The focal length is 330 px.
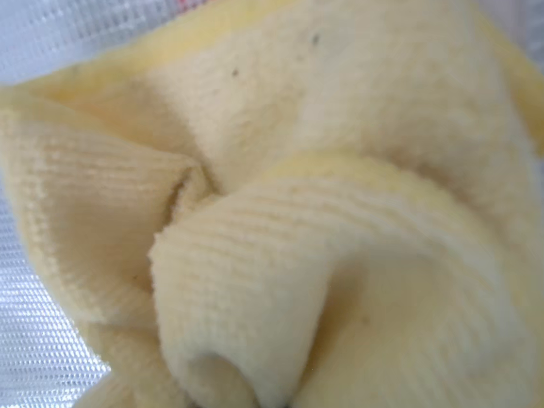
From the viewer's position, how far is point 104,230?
6.6cm

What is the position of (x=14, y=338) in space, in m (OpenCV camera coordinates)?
(-0.119, 0.058, 0.141)

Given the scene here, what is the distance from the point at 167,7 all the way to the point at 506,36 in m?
0.065

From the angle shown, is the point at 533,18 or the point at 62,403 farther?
the point at 62,403

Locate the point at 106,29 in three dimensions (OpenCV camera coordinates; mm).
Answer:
(-39, -38, 72)

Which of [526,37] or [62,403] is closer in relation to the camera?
[526,37]

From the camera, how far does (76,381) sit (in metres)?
0.142

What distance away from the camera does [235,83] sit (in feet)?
0.216

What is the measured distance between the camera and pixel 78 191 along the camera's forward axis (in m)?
0.062

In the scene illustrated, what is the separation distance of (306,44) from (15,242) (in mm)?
122

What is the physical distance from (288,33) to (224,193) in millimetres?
34

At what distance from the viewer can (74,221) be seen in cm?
6.3

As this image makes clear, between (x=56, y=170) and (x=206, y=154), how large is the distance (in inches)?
1.18

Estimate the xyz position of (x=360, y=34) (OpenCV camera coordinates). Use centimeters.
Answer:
(1.6, -2.8, 5.9)

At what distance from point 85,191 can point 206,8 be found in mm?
42

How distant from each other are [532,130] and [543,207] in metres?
0.014

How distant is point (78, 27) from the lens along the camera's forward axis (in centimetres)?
7.4

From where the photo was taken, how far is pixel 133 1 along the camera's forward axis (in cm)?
6.8

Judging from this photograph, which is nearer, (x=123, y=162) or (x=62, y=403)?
(x=123, y=162)

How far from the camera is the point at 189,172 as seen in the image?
72mm

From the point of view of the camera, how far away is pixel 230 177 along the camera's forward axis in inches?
2.84
